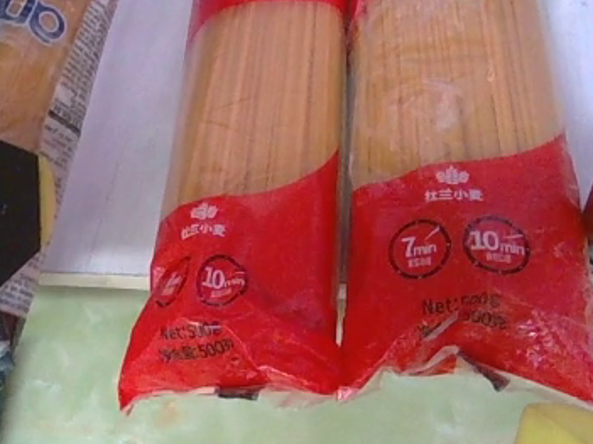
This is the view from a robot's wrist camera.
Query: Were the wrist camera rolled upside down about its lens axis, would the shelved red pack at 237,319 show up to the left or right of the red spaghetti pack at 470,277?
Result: right
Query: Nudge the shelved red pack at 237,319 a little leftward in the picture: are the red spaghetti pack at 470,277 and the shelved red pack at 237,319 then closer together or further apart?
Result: further apart
